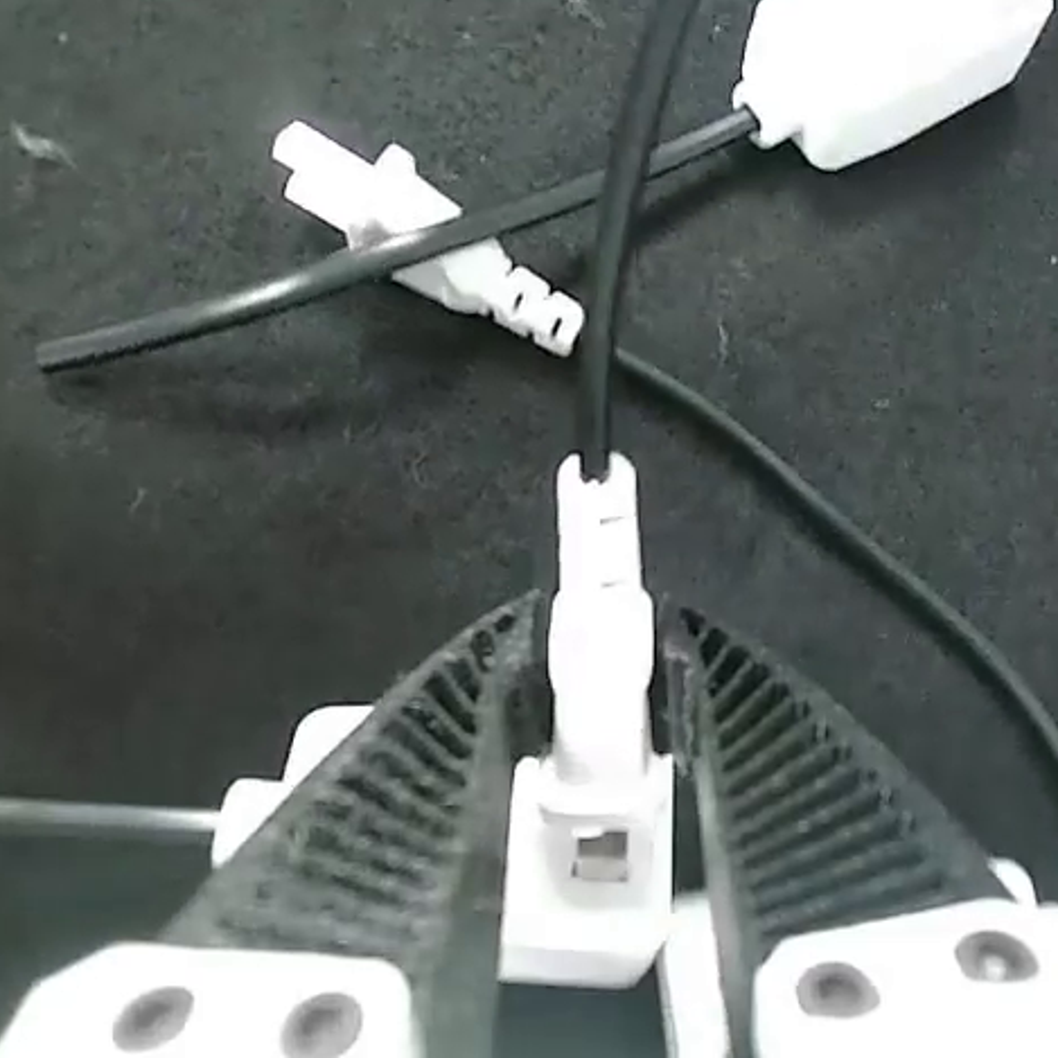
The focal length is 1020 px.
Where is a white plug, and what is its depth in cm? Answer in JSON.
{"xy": [858, 59], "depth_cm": 17.3}
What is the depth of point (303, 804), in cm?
9.3
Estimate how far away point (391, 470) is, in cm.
16.1
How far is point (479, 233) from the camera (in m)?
0.157
